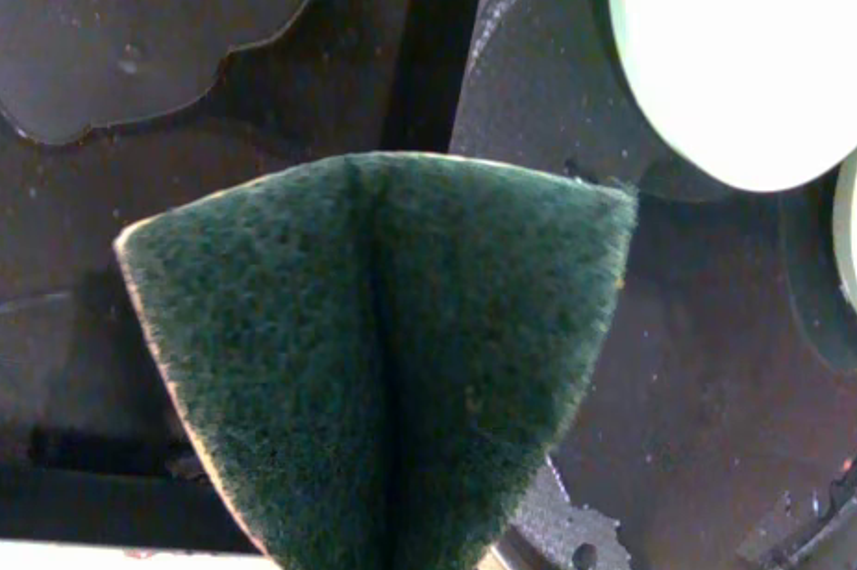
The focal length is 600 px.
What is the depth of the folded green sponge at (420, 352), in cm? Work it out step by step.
True span ≈ 5.3 cm
Endpoints: (351, 154), (489, 545)
Apparent span = √((489 − 351)² + (545 − 154)²) = 415 px
Depth = focal length × true span / apparent span = 600 × 5.3 / 415 = 7.7 cm
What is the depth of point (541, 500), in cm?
25.1
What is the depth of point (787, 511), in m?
0.310
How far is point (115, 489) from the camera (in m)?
0.184
